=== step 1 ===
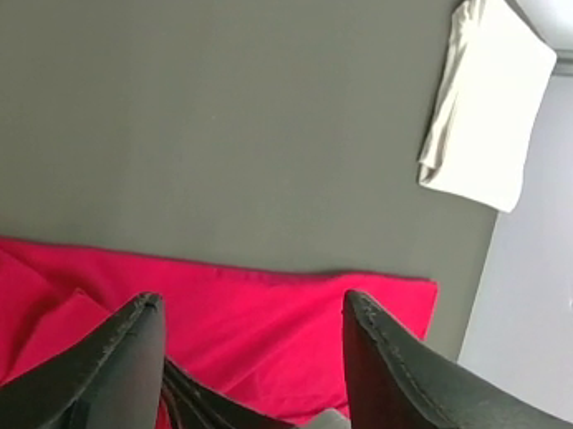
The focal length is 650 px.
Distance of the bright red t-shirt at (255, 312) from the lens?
19.8 inches

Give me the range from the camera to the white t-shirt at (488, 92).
29.6 inches

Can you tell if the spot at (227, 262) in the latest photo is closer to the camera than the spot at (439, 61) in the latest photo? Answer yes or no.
yes

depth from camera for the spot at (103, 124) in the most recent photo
14.2 inches

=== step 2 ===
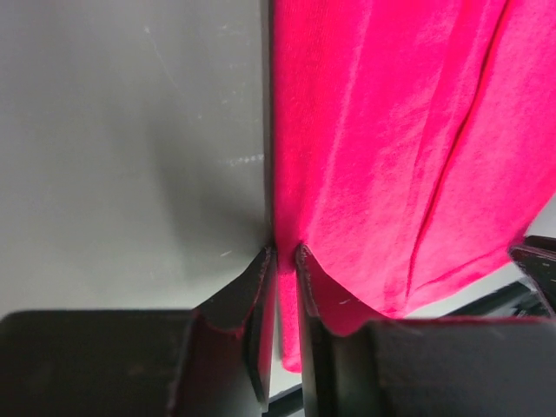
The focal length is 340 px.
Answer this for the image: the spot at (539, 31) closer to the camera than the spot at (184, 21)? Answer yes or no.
no

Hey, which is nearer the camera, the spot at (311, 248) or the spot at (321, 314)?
the spot at (321, 314)

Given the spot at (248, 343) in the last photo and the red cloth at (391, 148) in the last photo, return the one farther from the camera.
the red cloth at (391, 148) in the last photo

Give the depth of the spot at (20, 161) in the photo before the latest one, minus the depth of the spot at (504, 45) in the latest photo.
7.1 inches

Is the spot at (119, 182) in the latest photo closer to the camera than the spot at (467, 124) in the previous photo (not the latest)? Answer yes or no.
yes

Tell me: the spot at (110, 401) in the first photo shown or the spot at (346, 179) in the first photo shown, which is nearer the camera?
the spot at (110, 401) in the first photo shown

